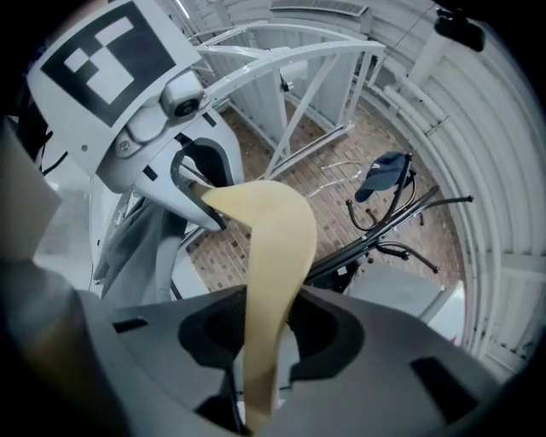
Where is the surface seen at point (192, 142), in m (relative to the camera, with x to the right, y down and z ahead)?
(-0.065, -0.061, 0.084)

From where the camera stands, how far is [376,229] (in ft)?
0.987

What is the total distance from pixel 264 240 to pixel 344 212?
82.4 cm

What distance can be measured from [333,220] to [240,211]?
78.5cm

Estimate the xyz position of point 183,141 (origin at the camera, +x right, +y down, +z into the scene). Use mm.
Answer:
(-73, -62, 83)

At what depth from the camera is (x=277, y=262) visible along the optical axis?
8.4 centimetres

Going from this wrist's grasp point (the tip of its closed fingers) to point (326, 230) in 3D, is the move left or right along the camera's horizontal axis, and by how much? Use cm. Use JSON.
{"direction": "right", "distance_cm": 33.8}

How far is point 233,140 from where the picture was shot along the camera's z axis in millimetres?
107

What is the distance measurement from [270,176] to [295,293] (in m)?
0.761

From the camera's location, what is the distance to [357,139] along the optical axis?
0.795m

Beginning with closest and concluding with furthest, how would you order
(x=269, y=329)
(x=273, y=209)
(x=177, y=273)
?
1. (x=269, y=329)
2. (x=273, y=209)
3. (x=177, y=273)

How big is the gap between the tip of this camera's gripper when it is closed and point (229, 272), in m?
0.896

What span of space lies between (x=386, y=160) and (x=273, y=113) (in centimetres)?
50.1

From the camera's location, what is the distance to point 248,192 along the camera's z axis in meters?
0.115

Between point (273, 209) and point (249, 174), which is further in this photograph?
point (249, 174)

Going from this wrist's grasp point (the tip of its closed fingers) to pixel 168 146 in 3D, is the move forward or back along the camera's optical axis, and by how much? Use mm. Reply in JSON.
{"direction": "back", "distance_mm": 36}

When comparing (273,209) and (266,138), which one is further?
(266,138)

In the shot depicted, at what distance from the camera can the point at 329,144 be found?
826 mm

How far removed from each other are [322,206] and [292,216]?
0.767 meters

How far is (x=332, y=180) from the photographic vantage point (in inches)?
31.67

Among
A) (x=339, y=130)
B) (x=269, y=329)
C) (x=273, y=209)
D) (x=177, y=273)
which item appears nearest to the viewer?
(x=269, y=329)

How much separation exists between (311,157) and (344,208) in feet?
1.368

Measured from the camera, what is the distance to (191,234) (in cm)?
79.6

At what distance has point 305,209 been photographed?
9.7 centimetres

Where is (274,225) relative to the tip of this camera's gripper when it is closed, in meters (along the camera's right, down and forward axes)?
(0.007, -0.047, -0.009)

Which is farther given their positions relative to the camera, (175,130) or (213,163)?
(213,163)

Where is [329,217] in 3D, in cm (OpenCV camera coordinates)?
(35.6, -0.7, 78.8)
